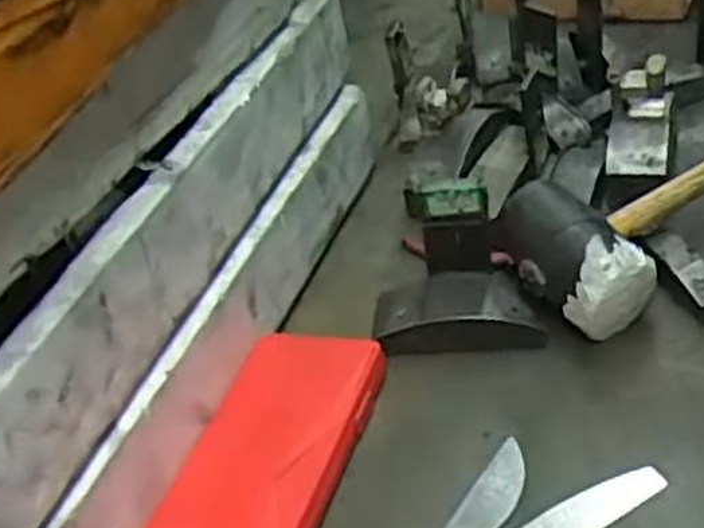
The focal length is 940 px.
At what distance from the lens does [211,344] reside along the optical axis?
2.168 ft

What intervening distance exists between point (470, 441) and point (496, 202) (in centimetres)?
25.1

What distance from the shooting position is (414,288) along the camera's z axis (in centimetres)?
72.6

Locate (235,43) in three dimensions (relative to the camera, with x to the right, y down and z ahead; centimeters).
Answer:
(-8.4, -16.1, 69.8)

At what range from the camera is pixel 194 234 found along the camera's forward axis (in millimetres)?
624

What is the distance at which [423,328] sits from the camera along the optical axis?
27.27 inches

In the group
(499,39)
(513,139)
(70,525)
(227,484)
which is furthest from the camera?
(499,39)

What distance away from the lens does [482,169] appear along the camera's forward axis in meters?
0.83

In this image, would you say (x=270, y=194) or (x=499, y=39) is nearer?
(x=270, y=194)

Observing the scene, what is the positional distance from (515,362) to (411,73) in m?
0.39

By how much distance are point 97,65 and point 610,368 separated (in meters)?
0.40

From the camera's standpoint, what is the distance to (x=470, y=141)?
85.5 centimetres

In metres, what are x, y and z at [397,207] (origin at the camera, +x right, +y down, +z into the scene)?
(0.043, -0.053, 0.888)

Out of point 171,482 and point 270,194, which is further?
point 270,194

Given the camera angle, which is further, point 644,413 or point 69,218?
point 644,413

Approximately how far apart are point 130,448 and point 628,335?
1.152 feet

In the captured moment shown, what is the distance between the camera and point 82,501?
21.66 inches

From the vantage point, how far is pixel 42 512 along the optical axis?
517 millimetres

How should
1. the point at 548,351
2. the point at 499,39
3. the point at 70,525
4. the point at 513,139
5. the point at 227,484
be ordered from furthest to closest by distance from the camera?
the point at 499,39
the point at 513,139
the point at 548,351
the point at 227,484
the point at 70,525

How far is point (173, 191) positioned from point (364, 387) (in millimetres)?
183

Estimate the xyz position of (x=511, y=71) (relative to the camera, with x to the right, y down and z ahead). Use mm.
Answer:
(175, -212, 1020)

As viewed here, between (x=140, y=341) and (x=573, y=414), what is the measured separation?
0.946ft

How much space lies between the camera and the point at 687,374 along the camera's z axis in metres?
0.65
